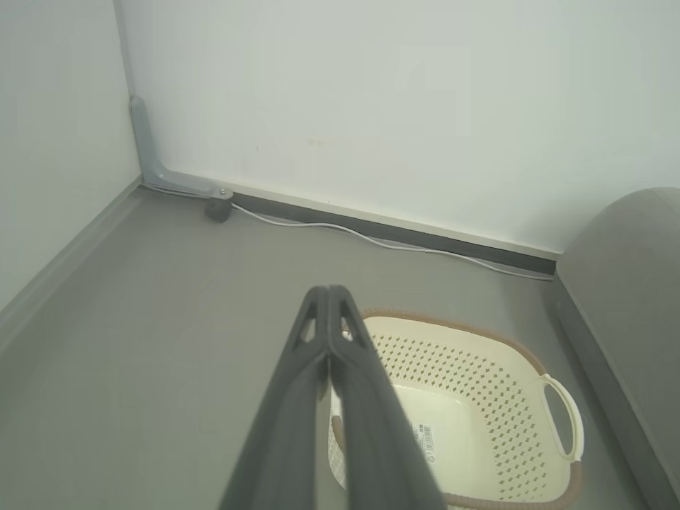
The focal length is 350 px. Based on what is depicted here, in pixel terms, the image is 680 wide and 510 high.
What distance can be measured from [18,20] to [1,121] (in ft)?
0.432

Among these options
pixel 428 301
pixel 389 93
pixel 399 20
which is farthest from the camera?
pixel 428 301

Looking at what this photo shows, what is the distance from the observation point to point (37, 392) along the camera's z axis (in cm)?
46.6

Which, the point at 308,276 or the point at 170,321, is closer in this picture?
the point at 170,321

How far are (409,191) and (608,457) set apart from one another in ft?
2.063

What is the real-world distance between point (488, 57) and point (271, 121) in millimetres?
433

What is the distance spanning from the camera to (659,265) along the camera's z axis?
51.3 cm

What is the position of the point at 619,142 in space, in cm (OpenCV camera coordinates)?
(56.9, -22.9, 69.5)

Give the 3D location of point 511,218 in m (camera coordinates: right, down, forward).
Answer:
(0.416, -0.089, 0.842)

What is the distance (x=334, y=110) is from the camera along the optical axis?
717 millimetres

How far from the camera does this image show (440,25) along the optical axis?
603 millimetres

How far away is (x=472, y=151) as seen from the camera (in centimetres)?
74.3

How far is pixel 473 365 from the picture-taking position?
53.8 cm

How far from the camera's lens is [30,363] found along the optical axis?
496mm

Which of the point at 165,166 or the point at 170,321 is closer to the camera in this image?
the point at 170,321

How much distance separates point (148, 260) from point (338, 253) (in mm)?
410

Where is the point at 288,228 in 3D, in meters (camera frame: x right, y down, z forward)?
(-0.126, -0.066, 0.864)

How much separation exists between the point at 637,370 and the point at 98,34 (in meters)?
1.018

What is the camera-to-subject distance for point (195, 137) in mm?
784

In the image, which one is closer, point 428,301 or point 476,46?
point 476,46

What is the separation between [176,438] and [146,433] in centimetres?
4.1

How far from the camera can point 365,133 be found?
742 mm

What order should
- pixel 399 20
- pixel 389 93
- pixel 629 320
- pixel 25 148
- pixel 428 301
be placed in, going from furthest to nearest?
pixel 428 301 > pixel 389 93 > pixel 399 20 > pixel 629 320 > pixel 25 148
